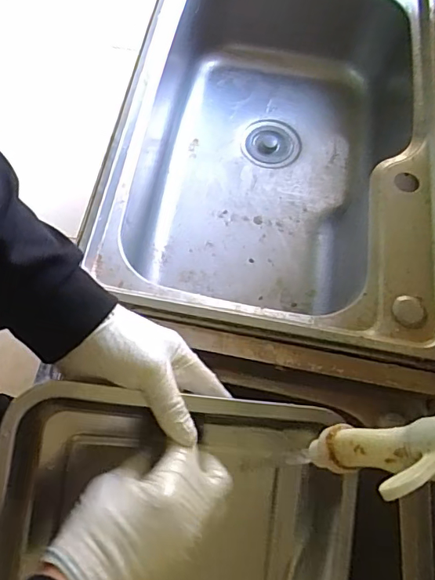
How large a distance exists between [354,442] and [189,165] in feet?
2.220

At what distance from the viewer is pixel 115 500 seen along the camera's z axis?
0.351 m

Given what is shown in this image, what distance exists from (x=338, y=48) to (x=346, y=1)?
4.06 inches

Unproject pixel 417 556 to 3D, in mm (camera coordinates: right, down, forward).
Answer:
(201, 268, 537)

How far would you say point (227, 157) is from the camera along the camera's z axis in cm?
87.8

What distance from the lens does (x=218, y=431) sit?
0.460 m

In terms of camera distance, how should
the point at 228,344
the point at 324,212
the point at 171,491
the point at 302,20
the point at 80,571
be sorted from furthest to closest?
the point at 302,20 → the point at 324,212 → the point at 228,344 → the point at 171,491 → the point at 80,571

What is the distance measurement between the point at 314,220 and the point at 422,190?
0.679 ft

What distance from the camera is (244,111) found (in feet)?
3.089

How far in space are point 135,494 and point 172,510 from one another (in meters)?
0.028

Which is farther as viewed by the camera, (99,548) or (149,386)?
(149,386)

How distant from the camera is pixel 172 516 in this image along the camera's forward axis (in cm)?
34.6

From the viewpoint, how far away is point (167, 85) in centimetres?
94.4

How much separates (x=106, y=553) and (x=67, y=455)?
13.1 centimetres

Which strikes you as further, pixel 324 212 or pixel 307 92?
pixel 307 92

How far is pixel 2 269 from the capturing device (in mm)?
345

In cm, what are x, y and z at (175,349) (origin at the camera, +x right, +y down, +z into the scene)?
(-3.6, 5.0, 42.9)

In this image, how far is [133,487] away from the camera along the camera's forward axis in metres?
0.360

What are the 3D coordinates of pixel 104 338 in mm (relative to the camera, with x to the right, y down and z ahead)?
(-86, 36, 380)

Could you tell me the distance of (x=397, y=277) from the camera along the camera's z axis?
0.606 metres

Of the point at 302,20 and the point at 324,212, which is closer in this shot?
the point at 324,212

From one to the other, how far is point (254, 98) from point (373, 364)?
59.8 centimetres

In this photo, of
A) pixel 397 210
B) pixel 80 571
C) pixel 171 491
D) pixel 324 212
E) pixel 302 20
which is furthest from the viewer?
pixel 302 20
